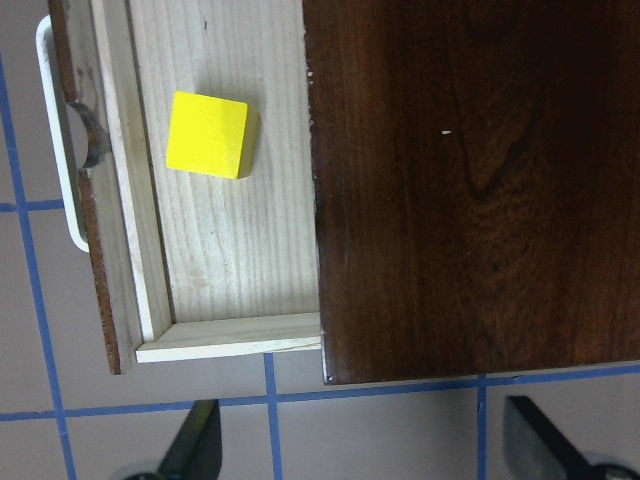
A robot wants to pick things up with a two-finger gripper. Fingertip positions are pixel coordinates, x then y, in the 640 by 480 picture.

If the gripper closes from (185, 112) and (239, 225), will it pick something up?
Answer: No

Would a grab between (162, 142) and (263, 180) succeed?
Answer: Yes

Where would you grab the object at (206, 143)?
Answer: [[167, 128], [267, 146]]

